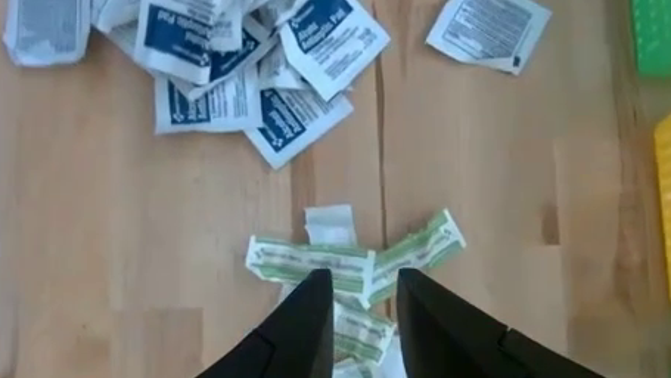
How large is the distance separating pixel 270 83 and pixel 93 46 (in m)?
0.09

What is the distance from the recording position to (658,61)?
0.754ft

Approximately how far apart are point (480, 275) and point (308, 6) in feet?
0.50

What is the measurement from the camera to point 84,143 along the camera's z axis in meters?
0.23

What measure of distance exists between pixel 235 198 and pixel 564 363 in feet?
0.61

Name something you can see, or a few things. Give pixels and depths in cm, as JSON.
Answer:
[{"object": "green packets", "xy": [354, 263], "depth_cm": 22.4}]

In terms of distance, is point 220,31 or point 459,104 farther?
point 459,104

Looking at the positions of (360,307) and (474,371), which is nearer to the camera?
(474,371)

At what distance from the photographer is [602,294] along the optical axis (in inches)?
9.18

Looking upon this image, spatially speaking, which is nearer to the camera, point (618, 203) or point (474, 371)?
point (474, 371)

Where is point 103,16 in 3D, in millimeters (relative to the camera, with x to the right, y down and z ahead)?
(-106, -79, 223)

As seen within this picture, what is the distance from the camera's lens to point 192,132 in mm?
236

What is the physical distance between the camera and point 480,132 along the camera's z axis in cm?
24.1

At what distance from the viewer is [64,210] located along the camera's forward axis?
0.750 ft

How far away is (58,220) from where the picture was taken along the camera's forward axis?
22.8 centimetres

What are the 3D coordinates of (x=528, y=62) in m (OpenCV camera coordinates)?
(0.097, -0.063, 0.247)

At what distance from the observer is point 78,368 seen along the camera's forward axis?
0.720 feet

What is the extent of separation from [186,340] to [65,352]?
57mm
